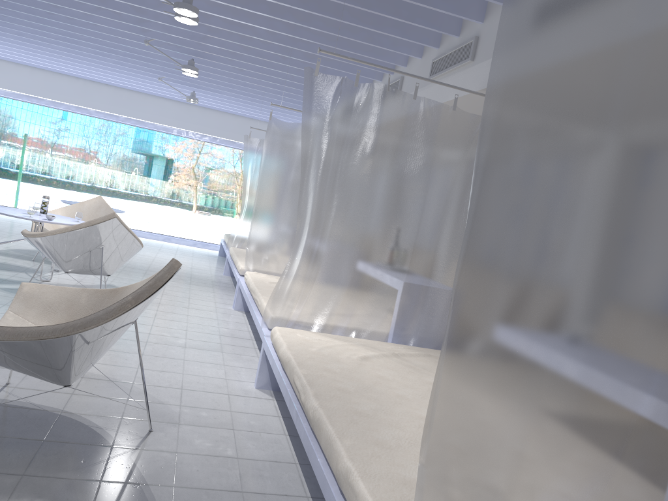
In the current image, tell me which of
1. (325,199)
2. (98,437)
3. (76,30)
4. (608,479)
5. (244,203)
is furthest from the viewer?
(244,203)

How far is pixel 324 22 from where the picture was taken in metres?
4.49

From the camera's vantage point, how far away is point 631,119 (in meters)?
1.26

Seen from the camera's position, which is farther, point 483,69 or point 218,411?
point 483,69

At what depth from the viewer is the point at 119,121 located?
9928 mm

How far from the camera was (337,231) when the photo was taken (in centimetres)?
342

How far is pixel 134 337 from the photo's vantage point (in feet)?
12.8

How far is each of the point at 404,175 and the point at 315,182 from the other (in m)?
0.56

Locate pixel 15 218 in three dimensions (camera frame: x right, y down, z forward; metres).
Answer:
(-5.08, -0.50, 9.21)

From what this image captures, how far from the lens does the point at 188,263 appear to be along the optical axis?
26.6 feet

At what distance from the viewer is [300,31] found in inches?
189

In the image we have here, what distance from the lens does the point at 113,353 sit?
3450mm

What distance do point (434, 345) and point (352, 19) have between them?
2390mm

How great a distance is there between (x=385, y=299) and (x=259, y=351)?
3.81 feet

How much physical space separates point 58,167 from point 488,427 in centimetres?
1169

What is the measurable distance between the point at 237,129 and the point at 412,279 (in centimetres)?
744

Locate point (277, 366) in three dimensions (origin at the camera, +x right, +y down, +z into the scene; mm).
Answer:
(-273, 564, 2802)

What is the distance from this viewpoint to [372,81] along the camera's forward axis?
605 centimetres

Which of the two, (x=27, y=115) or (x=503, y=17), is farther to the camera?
(x=27, y=115)

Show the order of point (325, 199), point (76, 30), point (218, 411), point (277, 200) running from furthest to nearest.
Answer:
point (76, 30) > point (277, 200) > point (325, 199) > point (218, 411)

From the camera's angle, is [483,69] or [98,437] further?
[483,69]

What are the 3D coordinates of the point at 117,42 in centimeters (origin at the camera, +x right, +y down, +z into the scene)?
(-240, -231, 642)

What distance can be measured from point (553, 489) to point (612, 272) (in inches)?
20.1
